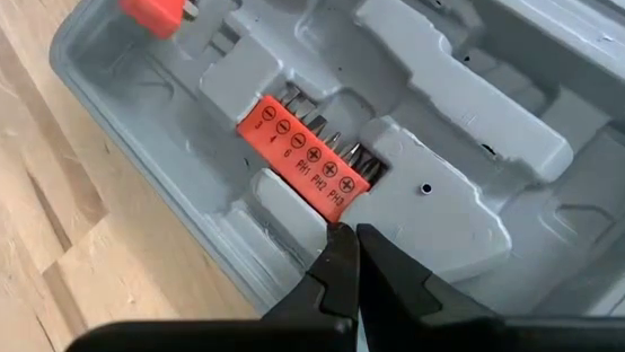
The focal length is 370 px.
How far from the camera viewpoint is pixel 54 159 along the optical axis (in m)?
0.177

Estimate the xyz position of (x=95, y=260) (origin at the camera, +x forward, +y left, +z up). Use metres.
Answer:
(0.163, 0.096, -0.037)

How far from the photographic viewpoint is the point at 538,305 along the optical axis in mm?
102

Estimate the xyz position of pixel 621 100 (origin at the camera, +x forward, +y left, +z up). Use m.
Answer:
(0.098, -0.086, 0.021)

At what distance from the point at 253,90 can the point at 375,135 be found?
1.79 inches

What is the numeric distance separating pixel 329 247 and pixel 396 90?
6.0cm

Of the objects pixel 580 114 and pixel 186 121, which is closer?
pixel 580 114

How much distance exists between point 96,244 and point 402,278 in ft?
0.484

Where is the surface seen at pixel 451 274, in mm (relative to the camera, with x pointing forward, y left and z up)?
(104, -41, -29)

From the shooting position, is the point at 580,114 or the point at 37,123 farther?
the point at 37,123

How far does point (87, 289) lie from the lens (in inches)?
6.37

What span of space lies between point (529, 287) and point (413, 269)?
53 mm

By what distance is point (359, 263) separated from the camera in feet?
0.269

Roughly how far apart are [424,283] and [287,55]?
9.4 cm

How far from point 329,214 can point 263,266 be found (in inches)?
1.11

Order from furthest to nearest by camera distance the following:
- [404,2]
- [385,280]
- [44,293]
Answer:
[44,293]
[404,2]
[385,280]

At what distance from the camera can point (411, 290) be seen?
6.6 cm

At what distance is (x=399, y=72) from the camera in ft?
0.386

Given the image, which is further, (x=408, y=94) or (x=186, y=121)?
(x=186, y=121)

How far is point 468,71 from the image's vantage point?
10.8cm

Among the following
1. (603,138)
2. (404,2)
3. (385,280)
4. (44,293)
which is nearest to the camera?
(385,280)

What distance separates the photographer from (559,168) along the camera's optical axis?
0.101m

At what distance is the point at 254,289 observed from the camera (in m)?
0.117
